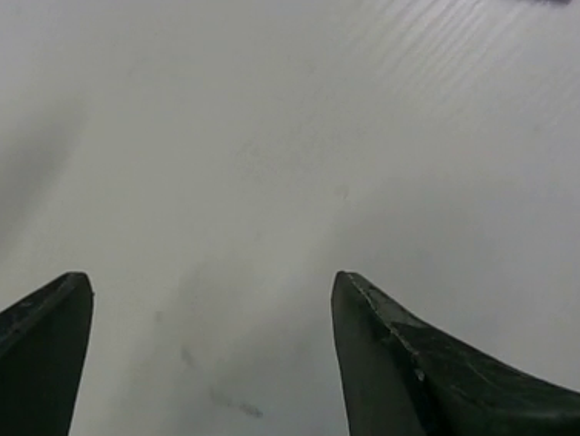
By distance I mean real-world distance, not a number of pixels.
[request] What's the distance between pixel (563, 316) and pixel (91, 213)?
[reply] 18.0 cm
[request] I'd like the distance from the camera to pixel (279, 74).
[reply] 21.8 cm
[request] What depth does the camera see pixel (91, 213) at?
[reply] 24.2 cm
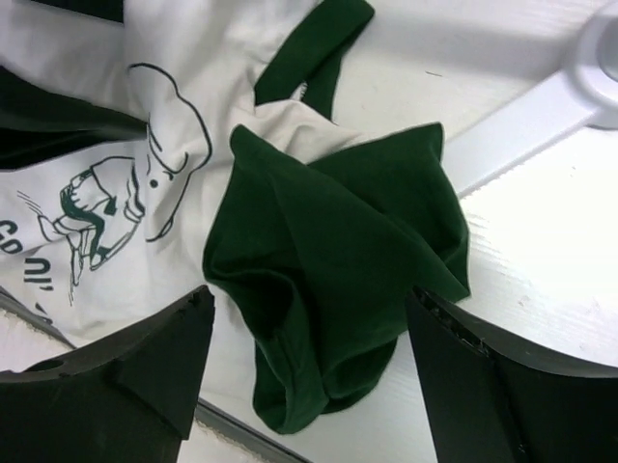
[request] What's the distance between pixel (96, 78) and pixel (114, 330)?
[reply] 18.0 cm
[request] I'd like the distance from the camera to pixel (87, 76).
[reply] 23.2 cm
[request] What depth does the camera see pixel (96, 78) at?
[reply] 23.1 cm
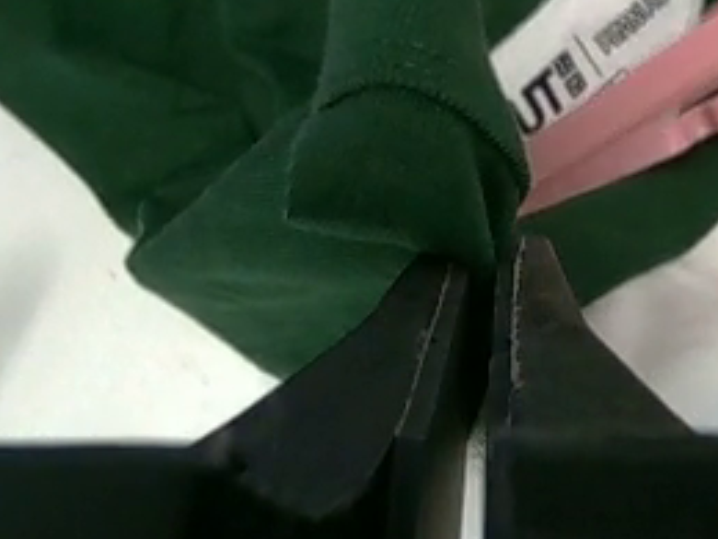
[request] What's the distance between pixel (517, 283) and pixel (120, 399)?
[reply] 29.4 cm
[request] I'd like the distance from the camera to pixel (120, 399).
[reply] 39.7 cm
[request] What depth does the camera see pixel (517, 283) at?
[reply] 12.3 cm
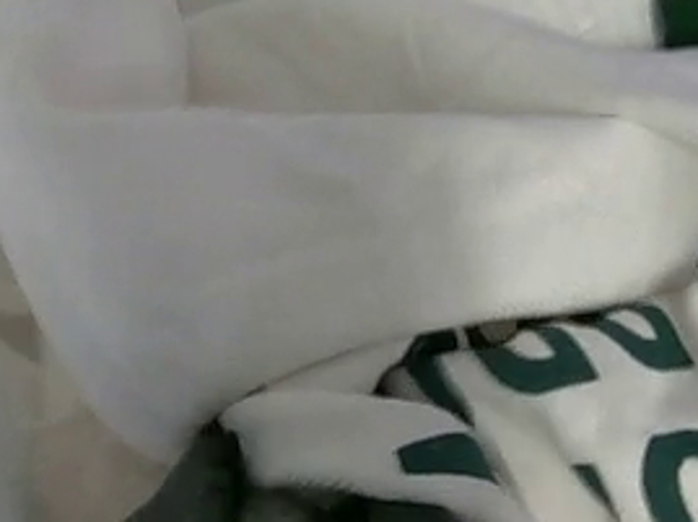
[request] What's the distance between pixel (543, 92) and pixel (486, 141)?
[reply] 2.2 cm
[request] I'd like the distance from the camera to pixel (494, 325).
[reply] 16.9 cm
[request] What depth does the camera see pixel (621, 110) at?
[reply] 18.5 cm
